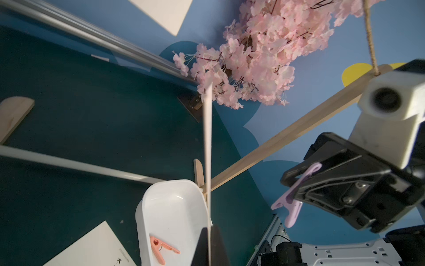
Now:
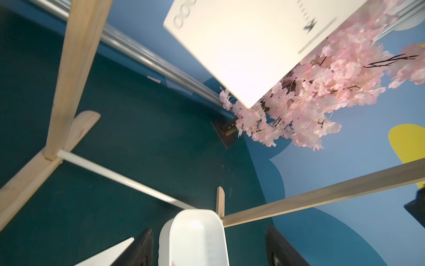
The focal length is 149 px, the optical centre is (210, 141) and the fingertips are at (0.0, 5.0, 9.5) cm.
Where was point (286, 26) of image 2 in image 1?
out of view
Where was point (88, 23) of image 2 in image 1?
out of view
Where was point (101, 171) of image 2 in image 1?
[50, 160]
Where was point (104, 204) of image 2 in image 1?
[62, 194]
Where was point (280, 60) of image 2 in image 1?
out of view
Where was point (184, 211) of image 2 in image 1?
[155, 184]
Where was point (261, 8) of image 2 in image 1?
out of view
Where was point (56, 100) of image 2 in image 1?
out of view
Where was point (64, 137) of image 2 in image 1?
out of view
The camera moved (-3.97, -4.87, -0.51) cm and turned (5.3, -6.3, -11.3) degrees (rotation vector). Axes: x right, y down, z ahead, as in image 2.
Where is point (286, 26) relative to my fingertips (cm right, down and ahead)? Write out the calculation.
In image 1: out of view, so can't triangulate
Depth ≈ 11.2 cm
Right of the camera ≈ 5.8 cm
Down from the camera ≈ -8.1 cm
From the fingertips = (right, down, depth) - fingertips = (5.8, -8.1, 11.2) - (0.0, 5.0, 9.5) = (5.8, -13.1, 1.7) cm
Between the fingers? no
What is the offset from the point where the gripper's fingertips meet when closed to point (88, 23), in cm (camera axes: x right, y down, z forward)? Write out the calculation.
In image 1: out of view, so can't triangulate
Depth ≈ 10.0 cm
Right of the camera ≈ -8.2 cm
Down from the camera ≈ -7.4 cm
From the fingertips = (right, down, depth) - fingertips = (-8.2, -7.4, 10.0) - (0.0, 5.0, 9.5) = (-8.2, -12.4, 0.5) cm
Between the fingers? no
